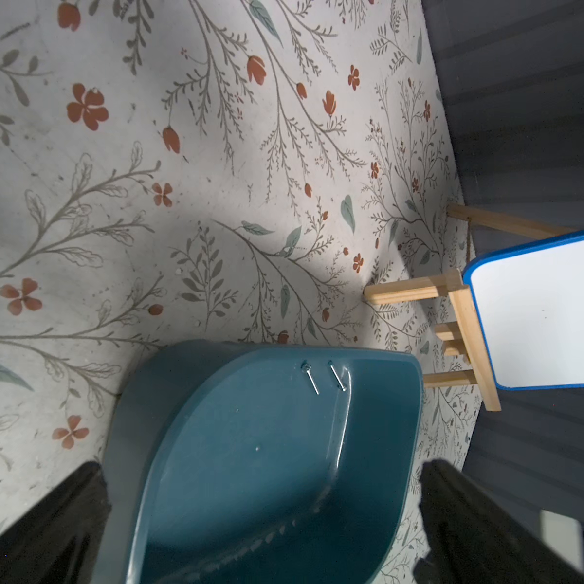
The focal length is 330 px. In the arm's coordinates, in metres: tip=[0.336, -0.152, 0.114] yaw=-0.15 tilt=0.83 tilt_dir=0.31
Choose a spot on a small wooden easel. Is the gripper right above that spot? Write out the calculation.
Small wooden easel: at (405, 288)
Going straight down, the gripper lands at: (124, 379)
Error right in the picture ~ 0.237 m
Error up in the picture ~ 0.026 m
Picture right, in the arm's axes = (cos(yaw), sin(yaw)) = (cos(-0.15), sin(-0.15)) = (0.989, -0.149)
Picture up, in the arm's axes = (-sin(yaw), cos(yaw)) = (0.149, 0.989)
Move = error right * picture right + error up * picture up = 0.237 * (0.989, -0.149) + 0.026 * (0.149, 0.989) = (0.238, -0.010) m
Goal = tip + move = (0.336, -0.152) + (0.238, -0.010) = (0.574, -0.162) m
Distance to move = sqrt(0.238**2 + (-0.010)**2) = 0.238 m
Lined up (within 0.02 m)? 0.238 >= 0.02, so no
